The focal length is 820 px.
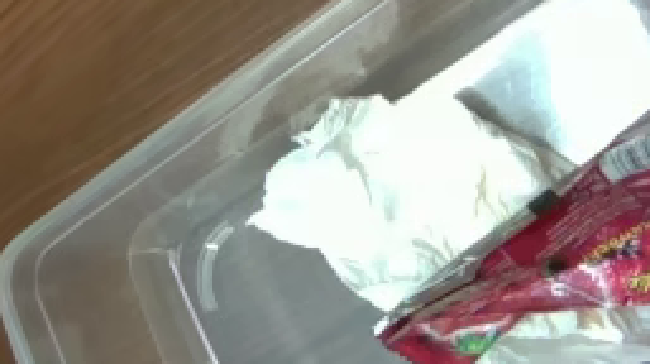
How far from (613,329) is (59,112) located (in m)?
0.28

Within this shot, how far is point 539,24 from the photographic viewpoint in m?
0.32

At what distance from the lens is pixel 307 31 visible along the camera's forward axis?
0.840 ft

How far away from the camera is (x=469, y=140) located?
298mm

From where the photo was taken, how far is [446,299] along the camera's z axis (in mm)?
267

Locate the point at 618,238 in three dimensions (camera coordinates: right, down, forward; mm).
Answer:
(88, 17, 265)

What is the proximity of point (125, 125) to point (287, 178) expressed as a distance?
0.371 ft

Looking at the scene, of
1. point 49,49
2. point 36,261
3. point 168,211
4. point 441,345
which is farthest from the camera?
point 49,49

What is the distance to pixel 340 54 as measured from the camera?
0.914 feet

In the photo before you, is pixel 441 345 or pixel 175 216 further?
pixel 175 216

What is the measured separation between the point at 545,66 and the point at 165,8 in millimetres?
177

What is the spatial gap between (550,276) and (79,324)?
0.608ft

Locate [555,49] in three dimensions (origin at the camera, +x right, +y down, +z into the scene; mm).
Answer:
(86, -51, 319)

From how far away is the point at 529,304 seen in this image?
0.27 meters

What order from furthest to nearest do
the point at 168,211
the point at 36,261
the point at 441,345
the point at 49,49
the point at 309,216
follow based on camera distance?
the point at 49,49, the point at 168,211, the point at 309,216, the point at 36,261, the point at 441,345

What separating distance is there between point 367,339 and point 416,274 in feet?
0.18

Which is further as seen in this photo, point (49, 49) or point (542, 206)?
point (49, 49)

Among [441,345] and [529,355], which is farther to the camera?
[529,355]

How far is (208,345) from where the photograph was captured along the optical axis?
1.231 feet

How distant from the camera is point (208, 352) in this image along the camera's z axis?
376mm

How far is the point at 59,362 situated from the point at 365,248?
12.2 cm

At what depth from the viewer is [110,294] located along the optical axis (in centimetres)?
39.0

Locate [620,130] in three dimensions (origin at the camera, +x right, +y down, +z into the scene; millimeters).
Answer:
(106, -20, 312)
